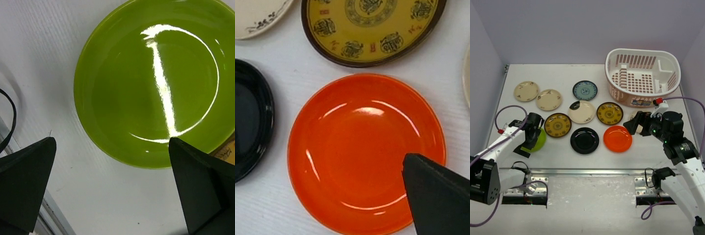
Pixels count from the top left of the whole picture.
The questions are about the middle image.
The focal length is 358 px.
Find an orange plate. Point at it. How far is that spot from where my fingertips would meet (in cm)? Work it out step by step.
Where the fingertips would meet: pixel (295, 163), depth ≈ 14.9 cm
Orange plate: pixel (366, 154), depth ≈ 33.6 cm
Forward = object depth - fingertip depth = 33.6 - 14.9 = 18.7 cm
Right of the fingertips ≈ 6.5 cm
Down from the fingertips ≈ 2.2 cm
Straight-line distance = √(forward² + right² + down²) = √(18.7² + 6.5² + 2.2²) = 19.9 cm
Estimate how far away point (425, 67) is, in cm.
33.1
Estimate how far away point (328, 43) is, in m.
0.38
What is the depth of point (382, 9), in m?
0.36
